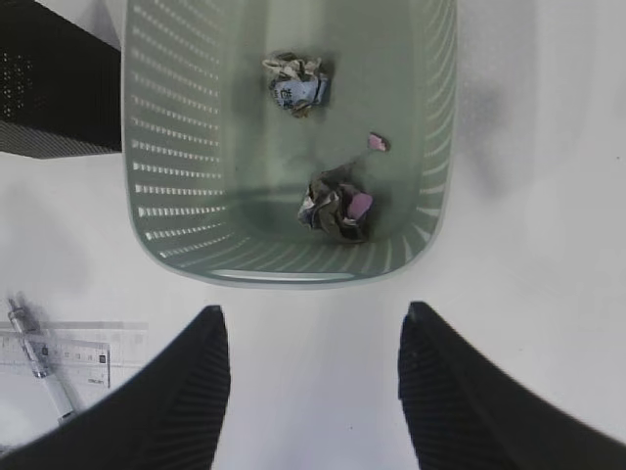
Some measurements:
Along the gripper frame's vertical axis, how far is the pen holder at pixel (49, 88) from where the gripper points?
3cm up
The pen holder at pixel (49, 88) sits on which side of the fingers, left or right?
left
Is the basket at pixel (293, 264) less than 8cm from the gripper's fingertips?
nope
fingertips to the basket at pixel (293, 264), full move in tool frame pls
1cm left, 5cm down, 12cm forward
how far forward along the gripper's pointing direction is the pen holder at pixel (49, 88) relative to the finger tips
about 18cm
